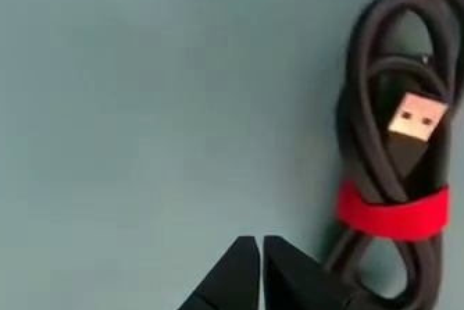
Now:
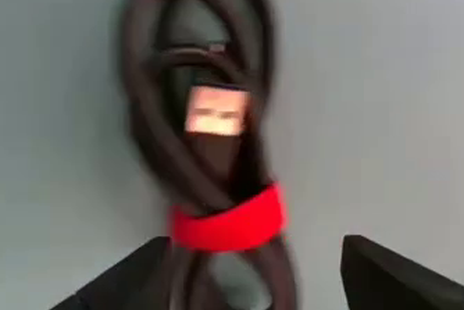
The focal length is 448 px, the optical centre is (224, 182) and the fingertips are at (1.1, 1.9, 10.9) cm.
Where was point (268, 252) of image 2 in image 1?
[426, 246]
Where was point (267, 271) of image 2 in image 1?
[419, 261]
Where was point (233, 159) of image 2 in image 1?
[418, 160]
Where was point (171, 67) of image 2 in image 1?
[384, 72]
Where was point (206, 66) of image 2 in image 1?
[414, 75]
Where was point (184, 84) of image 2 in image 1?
[391, 87]
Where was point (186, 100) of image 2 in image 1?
[394, 104]
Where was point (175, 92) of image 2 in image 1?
[380, 91]
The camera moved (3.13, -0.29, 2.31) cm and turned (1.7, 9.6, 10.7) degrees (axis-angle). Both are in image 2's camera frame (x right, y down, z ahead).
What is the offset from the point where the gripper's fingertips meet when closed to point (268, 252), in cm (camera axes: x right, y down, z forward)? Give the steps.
In image 1: (426, 246)
Lens distortion: small
Without the rotation = (426, 246) rotated by (-1.7, -9.6, -10.7) degrees = (351, 226)
Parallax in x = 351 - 268 = 83 px
Pixels from centre = 351 - 224 = 127 px
Depth = (focal length · move right - pixels from centre · move ahead) / parallax = (448 · 3.13 - 127 · 2.31) / 83 = (1402.24 - 293.37) / 83 = 1108.87 / 83 = 13.4 cm
Right of the camera = (x - centre x) · depth / focal length = (268 - 224) · 13.4 / 448 = 1.3 cm
Down from the camera = (y - centre y) · depth / focal length = (252 - 182) · 13.4 / 448 = 2.1 cm
Offset = (right, down, depth) - fingertips = (1.3, 2.1, 13.4) - (1.1, 1.9, 10.9) = (0.2, 0.2, 2.5) cm
Between the fingers? no
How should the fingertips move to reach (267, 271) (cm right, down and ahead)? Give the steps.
In image 1: (419, 261)
Lens distortion: small
Without the rotation = (419, 261) rotated by (-1.7, -9.6, -10.7) degrees = (348, 241)
Parallax in x = 348 - 267 = 81 px
Pixels from centre = 348 - 224 = 124 px
Depth = (focal length · move right - pixels from centre · move ahead) / parallax = (448 · 3.13 - 124 · 2.31) / 81 = (1402.24 - 286.44) / 81 = 1115.8 / 81 = 13.8 cm
Right of the camera = (x - centre x) · depth / focal length = (267 - 224) · 13.8 / 448 = 1.3 cm
Down from the camera = (y - centre y) · depth / focal length = (271 - 182) · 13.8 / 448 = 2.7 cm
Offset = (right, down, depth) - fingertips = (1.3, 2.7, 13.8) - (1.1, 1.9, 10.9) = (0.2, 0.8, 2.9) cm
Between the fingers? no
